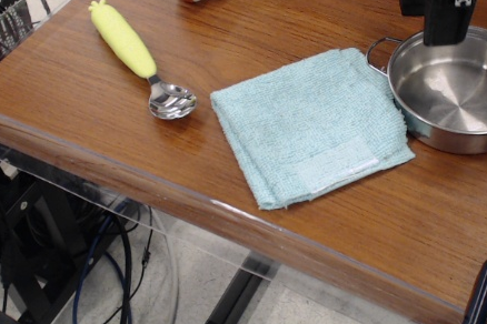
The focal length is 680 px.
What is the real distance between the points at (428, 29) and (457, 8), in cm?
2.4
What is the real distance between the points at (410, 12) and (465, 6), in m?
0.074
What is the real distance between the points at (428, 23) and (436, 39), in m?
0.011
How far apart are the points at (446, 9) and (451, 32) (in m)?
0.023
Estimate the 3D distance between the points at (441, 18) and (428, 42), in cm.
1.8
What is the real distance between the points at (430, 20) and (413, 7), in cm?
6.3
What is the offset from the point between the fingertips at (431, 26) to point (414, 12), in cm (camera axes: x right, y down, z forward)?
-0.9, -1.2, 2.2
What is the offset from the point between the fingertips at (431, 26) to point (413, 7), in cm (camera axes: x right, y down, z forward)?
-1.0, -1.5, 2.0
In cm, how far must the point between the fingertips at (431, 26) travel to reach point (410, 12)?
2.7
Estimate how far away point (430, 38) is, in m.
0.433
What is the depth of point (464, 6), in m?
0.419
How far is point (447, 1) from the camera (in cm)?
41.6
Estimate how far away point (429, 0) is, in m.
0.423
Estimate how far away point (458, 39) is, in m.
0.440
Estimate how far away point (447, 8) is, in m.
0.418
